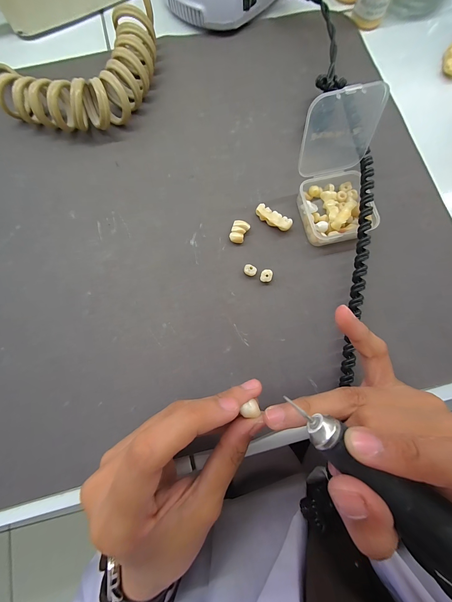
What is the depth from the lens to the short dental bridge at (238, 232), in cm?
20.2
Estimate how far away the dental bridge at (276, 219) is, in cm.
20.4
